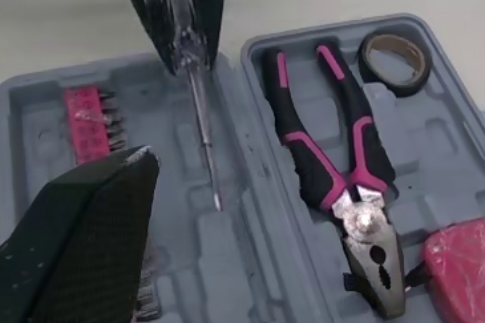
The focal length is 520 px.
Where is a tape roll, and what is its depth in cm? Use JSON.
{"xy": [382, 40], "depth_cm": 31.4}
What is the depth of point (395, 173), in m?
0.273
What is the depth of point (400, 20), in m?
0.318
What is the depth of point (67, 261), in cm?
6.3
